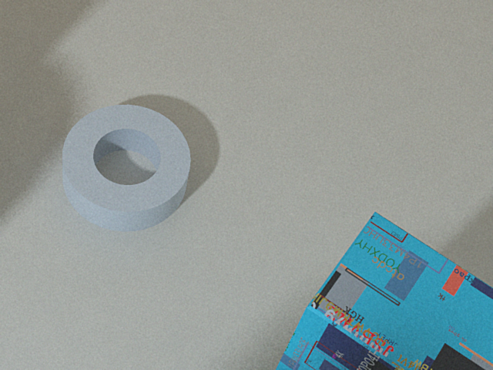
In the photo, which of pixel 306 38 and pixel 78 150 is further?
pixel 306 38

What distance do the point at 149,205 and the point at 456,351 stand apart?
0.704 ft

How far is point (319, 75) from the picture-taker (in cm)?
53.4

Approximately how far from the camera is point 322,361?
28.6 centimetres

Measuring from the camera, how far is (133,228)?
46.4 cm

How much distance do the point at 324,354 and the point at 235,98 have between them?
255mm

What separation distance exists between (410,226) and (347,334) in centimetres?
23.3

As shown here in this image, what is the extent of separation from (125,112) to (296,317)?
13.0 centimetres

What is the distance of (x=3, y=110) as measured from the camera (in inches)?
19.30

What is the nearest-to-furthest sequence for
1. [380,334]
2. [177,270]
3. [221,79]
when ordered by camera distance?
[380,334], [177,270], [221,79]

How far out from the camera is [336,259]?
47.5 centimetres

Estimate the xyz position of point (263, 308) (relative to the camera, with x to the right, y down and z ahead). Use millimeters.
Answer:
(8, 58, 455)

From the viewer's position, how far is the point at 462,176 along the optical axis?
0.512 meters

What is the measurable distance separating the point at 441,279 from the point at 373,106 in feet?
0.849

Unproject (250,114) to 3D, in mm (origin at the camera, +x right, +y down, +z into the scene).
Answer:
(2, -37, 513)

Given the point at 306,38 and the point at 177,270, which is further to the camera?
the point at 306,38

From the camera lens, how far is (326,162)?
0.504m

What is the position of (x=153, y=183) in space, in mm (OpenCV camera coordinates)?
(-44, -1, 459)

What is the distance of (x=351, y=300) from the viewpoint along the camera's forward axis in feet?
0.889

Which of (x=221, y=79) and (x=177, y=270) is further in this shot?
(x=221, y=79)

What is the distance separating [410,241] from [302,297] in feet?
0.599

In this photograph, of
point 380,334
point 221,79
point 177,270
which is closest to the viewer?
point 380,334

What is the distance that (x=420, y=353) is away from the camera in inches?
10.46
